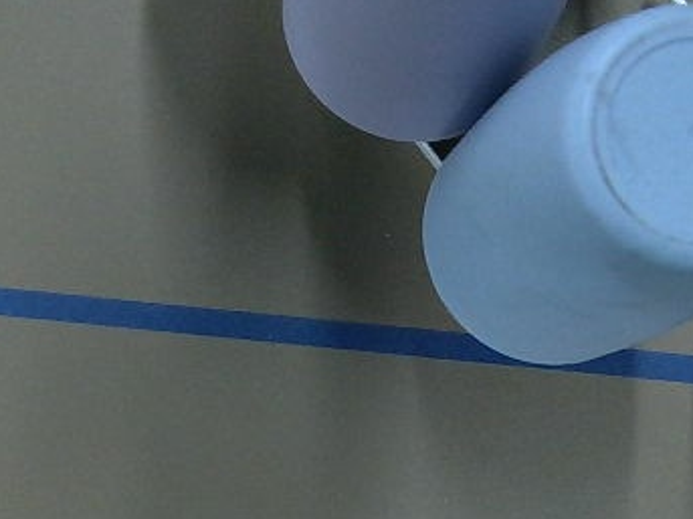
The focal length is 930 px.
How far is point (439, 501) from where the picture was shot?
1.104 ft

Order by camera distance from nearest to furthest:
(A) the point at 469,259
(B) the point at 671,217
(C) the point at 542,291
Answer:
(B) the point at 671,217
(C) the point at 542,291
(A) the point at 469,259

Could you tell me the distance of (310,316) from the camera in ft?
1.12

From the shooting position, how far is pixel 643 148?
0.19 metres

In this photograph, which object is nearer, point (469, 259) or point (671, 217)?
point (671, 217)

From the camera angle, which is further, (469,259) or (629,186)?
(469,259)

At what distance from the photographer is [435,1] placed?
0.22 metres

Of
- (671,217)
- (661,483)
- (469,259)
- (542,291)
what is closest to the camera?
(671,217)

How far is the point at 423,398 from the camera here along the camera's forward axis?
339 millimetres

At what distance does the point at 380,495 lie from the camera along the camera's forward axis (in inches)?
13.32

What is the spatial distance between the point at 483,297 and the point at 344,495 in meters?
0.13

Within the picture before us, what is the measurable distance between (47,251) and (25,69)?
6.7cm

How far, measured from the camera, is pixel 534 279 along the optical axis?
21.5 cm

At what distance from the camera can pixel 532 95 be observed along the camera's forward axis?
207 mm

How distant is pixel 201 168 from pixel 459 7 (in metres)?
0.15

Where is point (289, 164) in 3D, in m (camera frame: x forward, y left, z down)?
(0.344, 0.020, -0.034)

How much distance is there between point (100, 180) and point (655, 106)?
0.22 meters

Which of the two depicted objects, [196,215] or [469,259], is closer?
[469,259]

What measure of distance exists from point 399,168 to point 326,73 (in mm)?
80

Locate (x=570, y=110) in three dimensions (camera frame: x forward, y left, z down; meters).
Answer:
(0.191, -0.046, -0.031)

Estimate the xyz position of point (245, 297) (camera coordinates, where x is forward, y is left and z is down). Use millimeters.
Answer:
(342, 36, 14)

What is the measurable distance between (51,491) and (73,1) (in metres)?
0.18

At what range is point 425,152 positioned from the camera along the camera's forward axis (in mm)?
341
